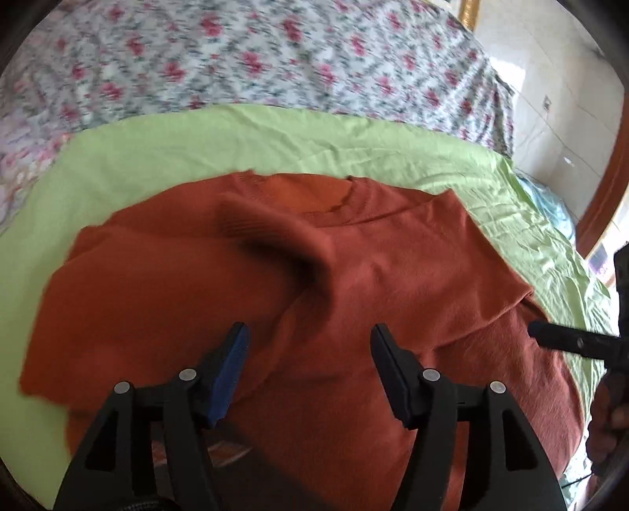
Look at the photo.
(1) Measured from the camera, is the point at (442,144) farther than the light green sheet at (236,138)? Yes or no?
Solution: Yes
